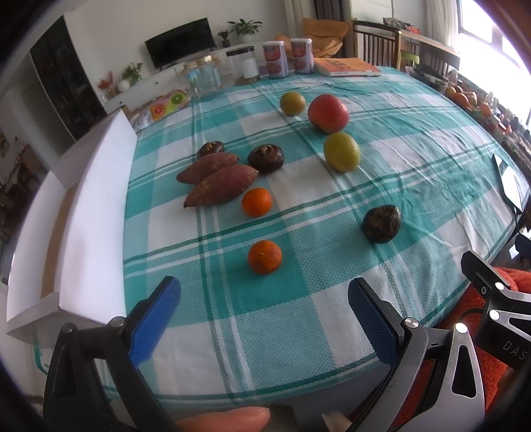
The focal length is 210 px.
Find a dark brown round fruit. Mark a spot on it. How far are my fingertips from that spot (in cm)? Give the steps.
Where the fingertips would meet: at (262, 273), depth ≈ 13.1 cm
Dark brown round fruit: at (266, 159), depth ≈ 25.9 cm
Ahead = object depth − fingertip depth = 25.9 − 13.1 = 12.8 cm
Right of the fingertips ≈ 0.4 cm
Down from the fingertips ≈ -11.4 cm
Distance = √(ahead² + right² + down²) = √(12.8² + 0.4² + (-11.4)²) = 17.1 cm
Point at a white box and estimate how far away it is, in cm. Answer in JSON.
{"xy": [99, 206], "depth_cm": 21.3}
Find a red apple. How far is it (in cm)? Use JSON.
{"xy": [327, 111], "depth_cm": 26.7}
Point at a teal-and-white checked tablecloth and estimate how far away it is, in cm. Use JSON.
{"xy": [414, 140], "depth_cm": 27.7}
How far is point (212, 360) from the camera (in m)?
0.155
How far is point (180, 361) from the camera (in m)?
0.156
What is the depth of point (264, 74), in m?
0.524
